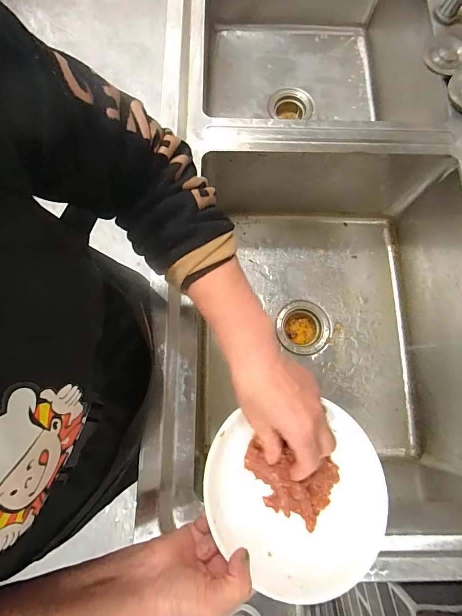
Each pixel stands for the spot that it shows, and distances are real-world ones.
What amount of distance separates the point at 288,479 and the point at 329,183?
0.514 meters

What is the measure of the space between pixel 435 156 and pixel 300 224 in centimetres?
28.4

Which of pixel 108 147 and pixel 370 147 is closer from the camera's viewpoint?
pixel 108 147

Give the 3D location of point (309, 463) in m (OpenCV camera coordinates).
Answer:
(0.070, 0.136, 0.334)

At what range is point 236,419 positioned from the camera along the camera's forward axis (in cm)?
39.2

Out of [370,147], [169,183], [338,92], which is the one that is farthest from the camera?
[338,92]

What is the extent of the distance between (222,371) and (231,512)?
0.372 metres

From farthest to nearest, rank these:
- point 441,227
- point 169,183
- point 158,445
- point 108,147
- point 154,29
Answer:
point 154,29
point 441,227
point 158,445
point 169,183
point 108,147

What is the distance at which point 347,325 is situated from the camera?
74.9cm

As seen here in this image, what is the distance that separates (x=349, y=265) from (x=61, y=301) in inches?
26.88

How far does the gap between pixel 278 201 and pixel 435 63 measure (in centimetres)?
35.0

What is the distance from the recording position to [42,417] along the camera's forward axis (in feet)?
0.648

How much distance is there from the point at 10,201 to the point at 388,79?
42.82 inches

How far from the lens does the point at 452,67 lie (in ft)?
1.874

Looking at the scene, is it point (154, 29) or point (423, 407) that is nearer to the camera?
point (423, 407)

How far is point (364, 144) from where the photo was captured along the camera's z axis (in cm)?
54.3

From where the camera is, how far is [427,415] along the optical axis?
2.274ft

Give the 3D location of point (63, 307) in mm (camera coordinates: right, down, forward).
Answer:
(-95, -2, 201)

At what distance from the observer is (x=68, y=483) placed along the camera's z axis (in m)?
0.297

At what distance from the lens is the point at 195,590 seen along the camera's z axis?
0.313 metres

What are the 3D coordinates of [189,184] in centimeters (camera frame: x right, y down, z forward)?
(-3.7, -11.1, 30.4)

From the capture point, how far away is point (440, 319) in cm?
63.4
